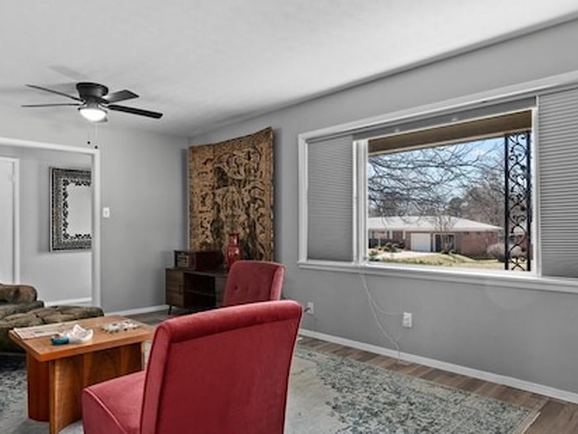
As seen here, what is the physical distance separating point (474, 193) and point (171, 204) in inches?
158

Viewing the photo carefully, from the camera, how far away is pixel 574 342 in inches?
106

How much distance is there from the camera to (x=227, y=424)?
140cm

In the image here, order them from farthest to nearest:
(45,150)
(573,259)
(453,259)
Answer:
(45,150) → (453,259) → (573,259)

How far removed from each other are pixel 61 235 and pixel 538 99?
19.5ft

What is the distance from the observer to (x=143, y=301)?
5.51 metres

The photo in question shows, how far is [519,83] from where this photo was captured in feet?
9.75

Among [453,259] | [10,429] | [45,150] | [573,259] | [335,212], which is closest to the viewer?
[10,429]

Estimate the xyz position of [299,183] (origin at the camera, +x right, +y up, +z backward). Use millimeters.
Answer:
(105, 351, -4435)

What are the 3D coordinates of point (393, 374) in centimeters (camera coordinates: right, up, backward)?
(80, -121, -318)

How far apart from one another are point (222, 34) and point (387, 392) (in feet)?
8.91

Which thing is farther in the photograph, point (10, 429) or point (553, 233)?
point (553, 233)

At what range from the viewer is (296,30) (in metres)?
2.87

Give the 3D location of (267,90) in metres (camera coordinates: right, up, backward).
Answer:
(-0.22, 1.22, -4.10)

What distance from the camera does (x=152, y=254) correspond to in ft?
18.4

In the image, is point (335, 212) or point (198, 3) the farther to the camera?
point (335, 212)

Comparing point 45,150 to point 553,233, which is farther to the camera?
point 45,150

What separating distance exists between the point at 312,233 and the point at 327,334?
1040 millimetres

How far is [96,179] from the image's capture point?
5096mm

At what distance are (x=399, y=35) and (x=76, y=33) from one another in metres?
2.21

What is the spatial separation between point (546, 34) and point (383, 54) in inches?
41.9

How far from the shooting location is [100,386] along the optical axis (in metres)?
1.68

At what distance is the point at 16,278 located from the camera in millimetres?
5536
